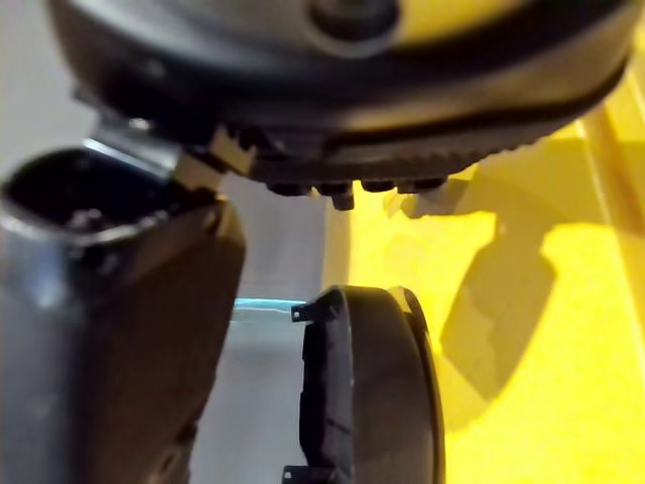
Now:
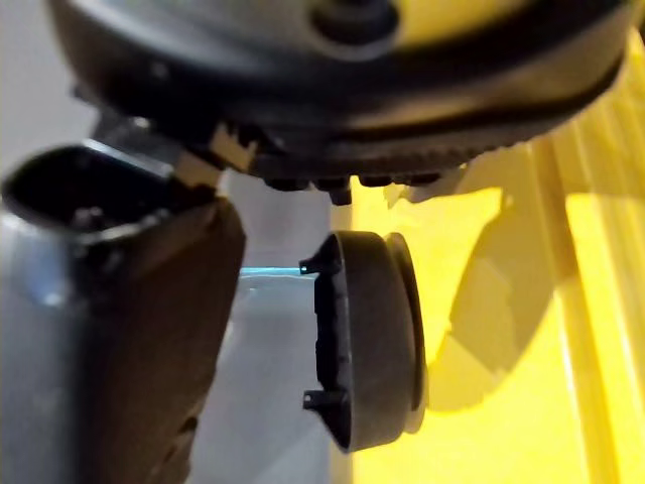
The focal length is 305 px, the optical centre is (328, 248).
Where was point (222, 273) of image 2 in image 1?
on the gripper
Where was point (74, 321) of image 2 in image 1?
on the gripper
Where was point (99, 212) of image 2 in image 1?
on the gripper
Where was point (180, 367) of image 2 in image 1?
on the gripper
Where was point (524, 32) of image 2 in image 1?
on the gripper
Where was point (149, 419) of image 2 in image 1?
on the gripper
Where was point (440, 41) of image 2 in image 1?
on the gripper
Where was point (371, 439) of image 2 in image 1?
out of view
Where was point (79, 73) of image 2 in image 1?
on the gripper
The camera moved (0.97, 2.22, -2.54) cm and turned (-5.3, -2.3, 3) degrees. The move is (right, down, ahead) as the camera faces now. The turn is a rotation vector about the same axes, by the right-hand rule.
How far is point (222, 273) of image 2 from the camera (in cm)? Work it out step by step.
In image 1: it moves with the camera, so can't triangulate
Depth: about 6.3 cm
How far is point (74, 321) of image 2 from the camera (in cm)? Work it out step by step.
In image 1: it moves with the camera, so can't triangulate
Depth: about 4.1 cm
